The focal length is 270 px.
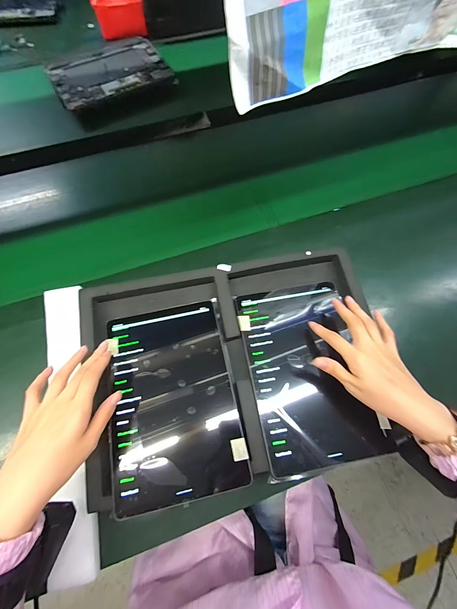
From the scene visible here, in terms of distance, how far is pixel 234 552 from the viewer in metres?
0.409

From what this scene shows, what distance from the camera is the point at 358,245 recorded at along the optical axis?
0.547 metres

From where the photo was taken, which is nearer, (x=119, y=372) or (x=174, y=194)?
(x=119, y=372)

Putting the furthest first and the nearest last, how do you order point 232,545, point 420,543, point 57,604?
point 420,543
point 57,604
point 232,545

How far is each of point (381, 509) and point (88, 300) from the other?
1.134m

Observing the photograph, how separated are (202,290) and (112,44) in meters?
0.726

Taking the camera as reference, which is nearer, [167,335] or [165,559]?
[167,335]

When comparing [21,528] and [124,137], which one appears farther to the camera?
[124,137]

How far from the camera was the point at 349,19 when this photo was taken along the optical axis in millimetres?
234

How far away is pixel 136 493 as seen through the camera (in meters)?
0.318

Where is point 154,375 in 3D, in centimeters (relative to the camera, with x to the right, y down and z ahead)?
(-10.6, 10.1, 38.4)

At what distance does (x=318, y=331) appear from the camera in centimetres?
37.5

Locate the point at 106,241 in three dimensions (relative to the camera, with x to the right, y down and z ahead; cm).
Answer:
(-23.5, -12.2, 52.0)

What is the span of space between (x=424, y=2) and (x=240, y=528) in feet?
2.157

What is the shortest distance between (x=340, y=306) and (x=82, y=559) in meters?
0.440

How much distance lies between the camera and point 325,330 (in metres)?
0.368

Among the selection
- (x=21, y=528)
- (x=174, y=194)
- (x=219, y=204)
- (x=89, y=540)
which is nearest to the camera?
(x=21, y=528)

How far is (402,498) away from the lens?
2.972 feet

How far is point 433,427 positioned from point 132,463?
1.115ft

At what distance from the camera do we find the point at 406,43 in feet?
0.886

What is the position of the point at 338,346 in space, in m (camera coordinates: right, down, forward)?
(0.142, 0.054, 0.346)

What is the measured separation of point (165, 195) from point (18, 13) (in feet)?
2.206

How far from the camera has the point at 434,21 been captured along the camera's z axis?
0.260 m
